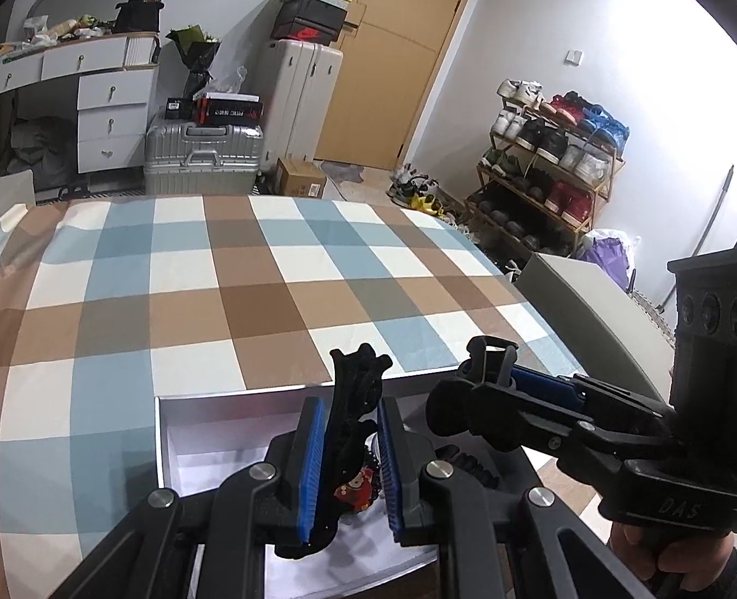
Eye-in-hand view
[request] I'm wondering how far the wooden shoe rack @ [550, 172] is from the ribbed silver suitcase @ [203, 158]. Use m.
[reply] About 1.51 meters.
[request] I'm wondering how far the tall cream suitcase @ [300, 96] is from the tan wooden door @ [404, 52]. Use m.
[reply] About 1.01 meters.
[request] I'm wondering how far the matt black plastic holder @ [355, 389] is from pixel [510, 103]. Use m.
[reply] About 1.81 meters.
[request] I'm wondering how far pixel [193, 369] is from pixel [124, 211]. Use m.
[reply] About 0.26 meters.
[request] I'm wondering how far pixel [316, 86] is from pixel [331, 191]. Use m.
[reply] About 0.58 meters.
